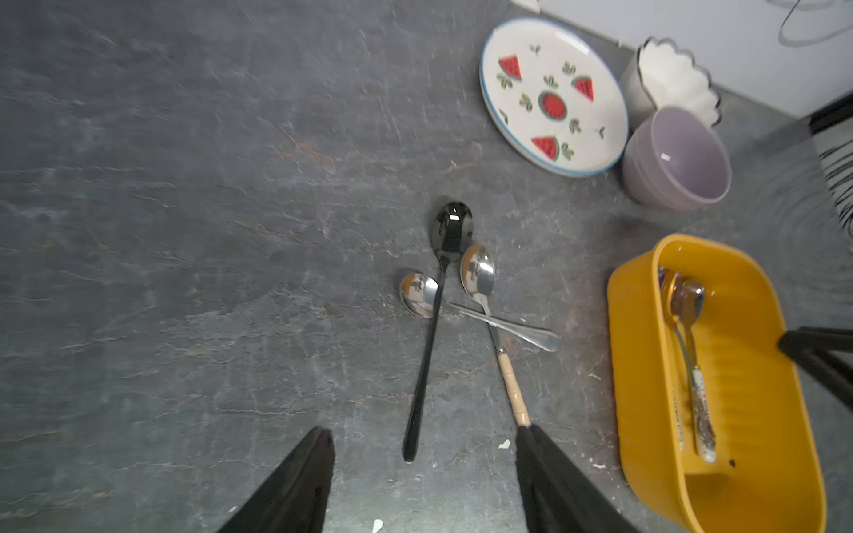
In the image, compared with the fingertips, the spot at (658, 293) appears higher.
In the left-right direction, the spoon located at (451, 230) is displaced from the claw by 2.6 centimeters to the right.
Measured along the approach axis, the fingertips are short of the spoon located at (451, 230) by 19.6 centimeters.
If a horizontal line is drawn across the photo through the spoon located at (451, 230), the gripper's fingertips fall below it.
